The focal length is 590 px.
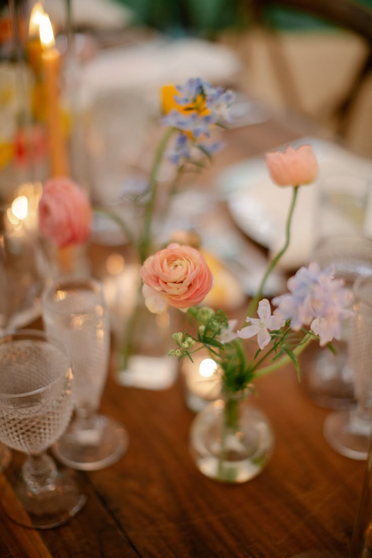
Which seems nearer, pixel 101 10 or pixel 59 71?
pixel 59 71

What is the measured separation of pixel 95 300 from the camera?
65 cm

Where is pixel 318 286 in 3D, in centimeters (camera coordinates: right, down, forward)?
(10, 1, 46)

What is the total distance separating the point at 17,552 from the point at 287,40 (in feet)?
9.45

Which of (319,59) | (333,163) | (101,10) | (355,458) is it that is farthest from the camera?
(319,59)

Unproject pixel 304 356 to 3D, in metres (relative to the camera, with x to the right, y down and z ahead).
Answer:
(0.17, 0.11, 0.83)

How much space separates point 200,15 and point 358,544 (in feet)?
9.82

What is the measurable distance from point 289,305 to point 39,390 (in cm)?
23

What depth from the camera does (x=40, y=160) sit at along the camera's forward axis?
101cm

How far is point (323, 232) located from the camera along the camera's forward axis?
85 centimetres

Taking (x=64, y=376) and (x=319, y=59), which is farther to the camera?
(x=319, y=59)

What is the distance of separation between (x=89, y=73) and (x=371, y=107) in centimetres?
153

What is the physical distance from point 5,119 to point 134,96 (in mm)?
241

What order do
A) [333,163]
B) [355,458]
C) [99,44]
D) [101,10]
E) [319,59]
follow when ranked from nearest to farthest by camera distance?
[355,458] < [333,163] < [99,44] < [101,10] < [319,59]

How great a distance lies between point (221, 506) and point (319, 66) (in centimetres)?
264

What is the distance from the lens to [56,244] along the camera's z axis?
66cm

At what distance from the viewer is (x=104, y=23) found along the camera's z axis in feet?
6.60

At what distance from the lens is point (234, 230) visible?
1040 mm

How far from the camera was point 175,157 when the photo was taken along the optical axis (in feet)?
2.10

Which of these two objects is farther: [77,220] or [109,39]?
[109,39]

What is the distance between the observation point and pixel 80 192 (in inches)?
25.2

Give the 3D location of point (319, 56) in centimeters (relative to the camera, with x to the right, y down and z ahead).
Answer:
(65, -108, 287)

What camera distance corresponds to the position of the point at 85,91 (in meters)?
1.27
